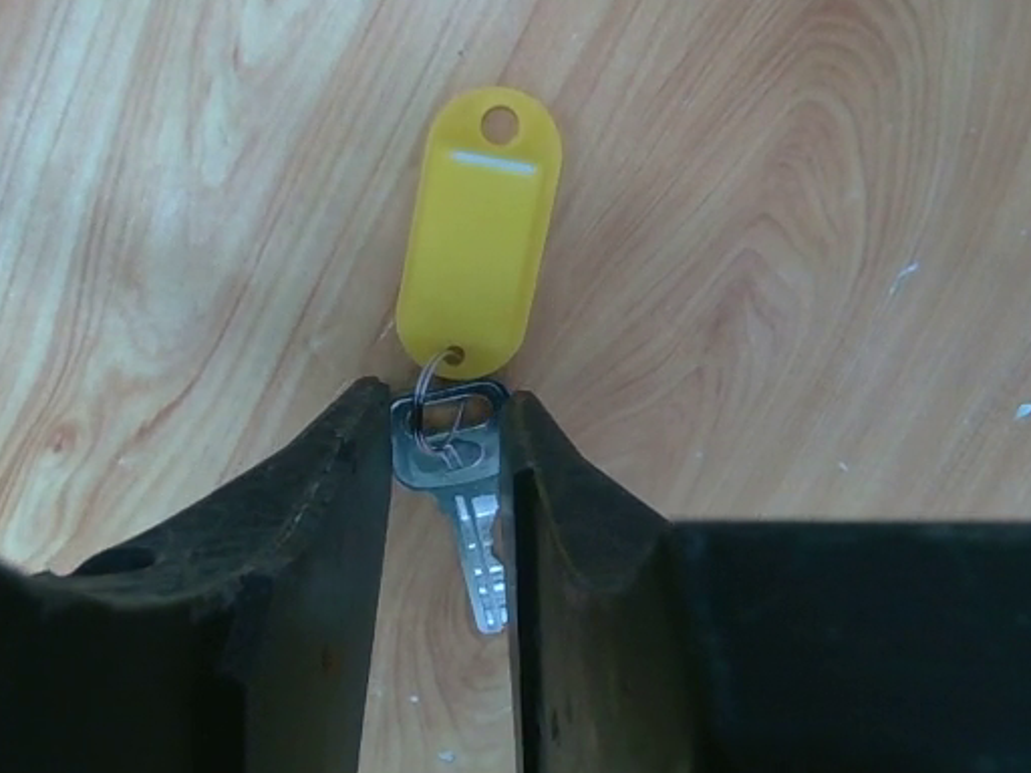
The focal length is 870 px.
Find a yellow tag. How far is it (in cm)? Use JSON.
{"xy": [494, 143], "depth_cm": 13.7}
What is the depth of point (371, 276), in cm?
14.6
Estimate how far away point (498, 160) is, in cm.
13.7
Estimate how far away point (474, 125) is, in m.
0.137
